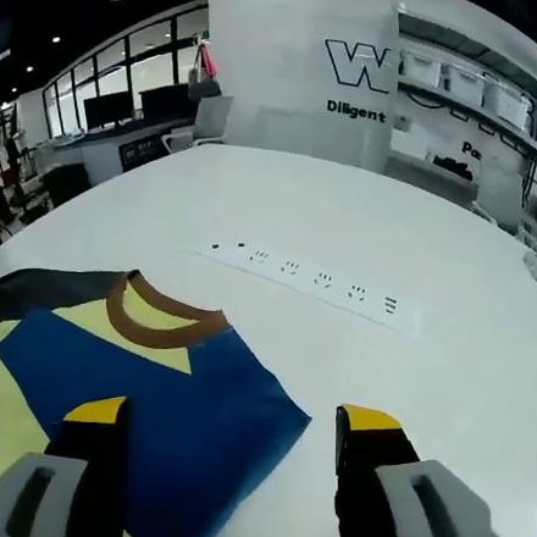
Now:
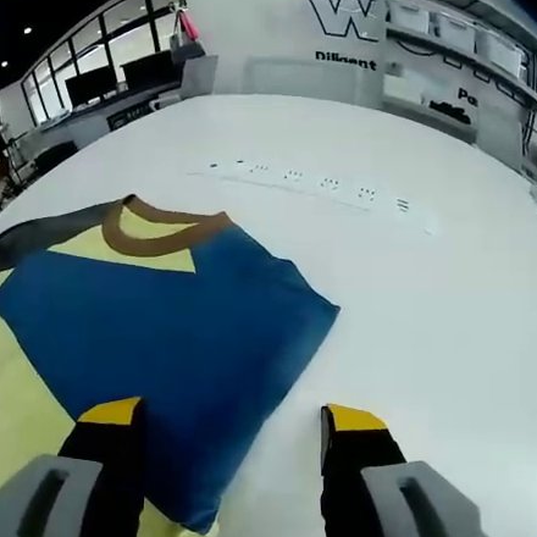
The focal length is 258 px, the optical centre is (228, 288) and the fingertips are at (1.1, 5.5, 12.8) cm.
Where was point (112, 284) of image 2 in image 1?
[115, 369]
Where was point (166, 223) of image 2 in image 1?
[167, 313]
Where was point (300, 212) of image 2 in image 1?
[291, 316]
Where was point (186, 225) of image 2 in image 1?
[185, 320]
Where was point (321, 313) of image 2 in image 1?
[294, 424]
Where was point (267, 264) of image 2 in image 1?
[254, 374]
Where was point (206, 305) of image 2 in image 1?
[198, 407]
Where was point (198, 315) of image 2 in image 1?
[190, 415]
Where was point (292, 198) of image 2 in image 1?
[286, 296]
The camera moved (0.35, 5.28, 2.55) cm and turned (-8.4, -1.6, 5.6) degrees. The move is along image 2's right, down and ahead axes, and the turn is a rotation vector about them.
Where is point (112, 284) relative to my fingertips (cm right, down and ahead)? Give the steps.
Same point in image 1: (115, 369)
Lens distortion: too large to triangulate
Estimated depth ≈ 18.6 cm
Right of the camera ≈ -9.0 cm
Down from the camera ≈ -0.3 cm
From the fingertips = (right, down, depth) - fingertips = (-9.0, -0.3, 18.6) - (1.1, 5.5, 12.8) = (-10.1, -5.8, 5.8) cm
Between the fingers? no
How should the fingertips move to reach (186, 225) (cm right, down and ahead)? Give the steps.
Same point in image 1: (185, 320)
Lens distortion: small
Without the rotation = (185, 320) rotated by (8.4, 1.6, -5.6) degrees = (194, 286)
Shift in y = 286 - 225 = 61 px
Pixels from centre = 286 - 288 = -2 px
Depth = (focal length × move down - pixels from centre × move ahead) / shift = (258 × 5.28 - (-2) × 2.55) / 61 = (1362.24 - (-5.1)) / 61 = 1367.34 / 61 = 22.4 cm
Right of the camera ≈ -3.8 cm
Down from the camera ≈ -5.7 cm
From the fingertips = (right, down, depth) - fingertips = (-3.8, -5.7, 22.4) - (1.1, 5.5, 12.8) = (-4.9, -11.2, 9.6) cm
Between the fingers? no
